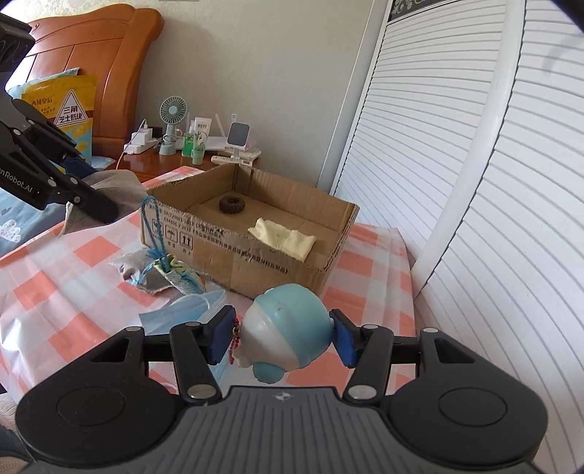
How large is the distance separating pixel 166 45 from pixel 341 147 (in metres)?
0.852

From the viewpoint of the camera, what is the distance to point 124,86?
699 mm

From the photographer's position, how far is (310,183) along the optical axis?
46.20 inches

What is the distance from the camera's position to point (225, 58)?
2.781 feet

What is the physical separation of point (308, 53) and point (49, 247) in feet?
3.425

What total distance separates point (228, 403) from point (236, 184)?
1.677 ft

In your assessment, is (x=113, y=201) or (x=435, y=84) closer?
(x=113, y=201)

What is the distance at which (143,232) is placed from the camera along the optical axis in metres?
0.336

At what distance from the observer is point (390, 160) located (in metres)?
0.683

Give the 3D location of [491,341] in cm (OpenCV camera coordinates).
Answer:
(26.3, 11.6, 25.6)

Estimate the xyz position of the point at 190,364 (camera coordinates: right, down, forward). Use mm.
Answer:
(-25, 31, 67)

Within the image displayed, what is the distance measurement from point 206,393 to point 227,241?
0.788 feet

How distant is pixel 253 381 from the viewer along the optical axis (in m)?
0.227

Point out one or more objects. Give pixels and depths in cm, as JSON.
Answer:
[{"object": "pink-checked tablecloth", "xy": [73, 263], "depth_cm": 28.5}, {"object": "wooden nightstand", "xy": [153, 162], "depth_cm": 77.3}, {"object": "small drawstring pouch", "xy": [179, 274], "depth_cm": 28.5}, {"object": "box", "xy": [256, 255], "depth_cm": 28.1}, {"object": "blue face mask", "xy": [183, 314], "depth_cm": 22.0}]

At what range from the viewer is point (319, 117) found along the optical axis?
100.7cm

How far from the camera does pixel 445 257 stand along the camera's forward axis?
383 millimetres

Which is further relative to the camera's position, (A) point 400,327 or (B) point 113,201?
(A) point 400,327

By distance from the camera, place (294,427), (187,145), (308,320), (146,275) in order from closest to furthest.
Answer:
(294,427) → (308,320) → (146,275) → (187,145)
